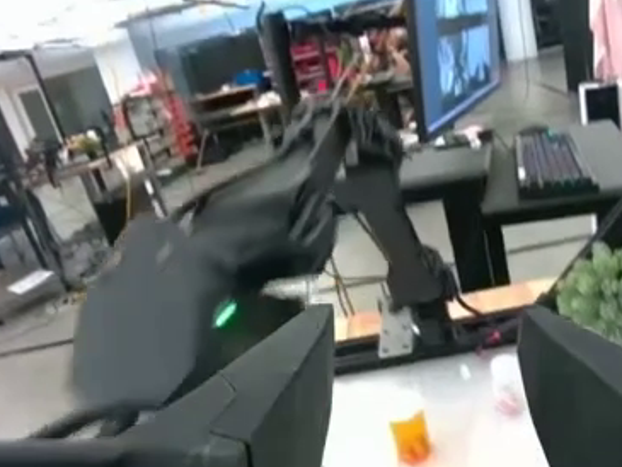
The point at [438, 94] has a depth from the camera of 3.4 feet.
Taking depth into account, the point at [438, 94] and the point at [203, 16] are 13.8 feet apart.
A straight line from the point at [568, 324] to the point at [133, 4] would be 17.2 feet long.
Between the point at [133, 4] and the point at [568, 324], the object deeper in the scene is the point at [133, 4].
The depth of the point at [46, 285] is 13.5 feet.
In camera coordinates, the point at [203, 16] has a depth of 15.7 feet.
